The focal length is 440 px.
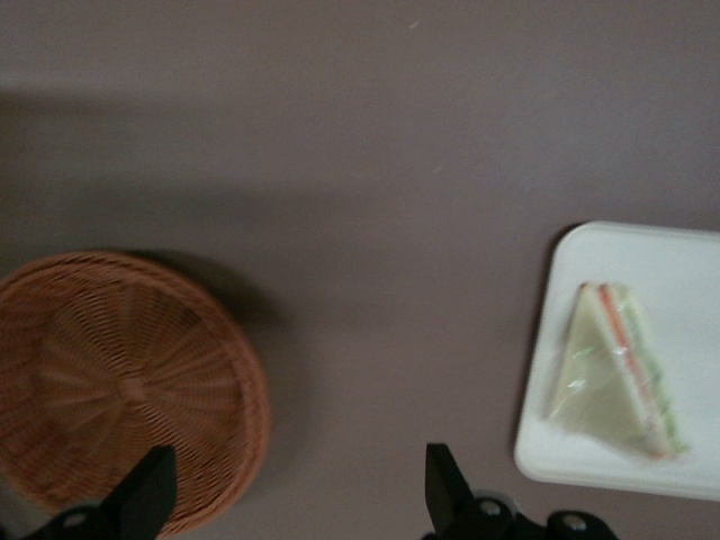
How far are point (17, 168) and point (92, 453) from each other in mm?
297

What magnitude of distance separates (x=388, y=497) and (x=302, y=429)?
12.3 cm

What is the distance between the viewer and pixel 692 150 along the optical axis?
37.6 centimetres

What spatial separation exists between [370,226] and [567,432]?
0.942 feet

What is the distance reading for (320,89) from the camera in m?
0.381

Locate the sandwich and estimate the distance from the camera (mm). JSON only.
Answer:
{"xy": [613, 371], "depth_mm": 419}

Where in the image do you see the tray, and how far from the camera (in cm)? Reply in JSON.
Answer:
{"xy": [675, 253], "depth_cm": 39.6}

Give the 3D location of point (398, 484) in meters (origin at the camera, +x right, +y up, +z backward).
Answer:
(0.038, -0.224, -0.467)

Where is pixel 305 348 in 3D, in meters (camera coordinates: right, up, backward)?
(-0.058, -0.073, -0.437)

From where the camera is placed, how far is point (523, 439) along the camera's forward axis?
1.449 ft

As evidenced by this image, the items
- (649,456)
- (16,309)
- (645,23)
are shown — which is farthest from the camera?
(649,456)

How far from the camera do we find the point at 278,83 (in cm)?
38.2

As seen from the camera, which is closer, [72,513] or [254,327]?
[72,513]

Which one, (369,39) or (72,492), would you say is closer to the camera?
(369,39)

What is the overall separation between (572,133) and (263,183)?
0.278 meters

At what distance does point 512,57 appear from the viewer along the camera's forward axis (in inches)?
14.45

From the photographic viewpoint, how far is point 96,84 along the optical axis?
390 millimetres

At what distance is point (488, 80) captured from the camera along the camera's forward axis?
0.372 metres

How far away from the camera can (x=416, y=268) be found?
0.413 metres
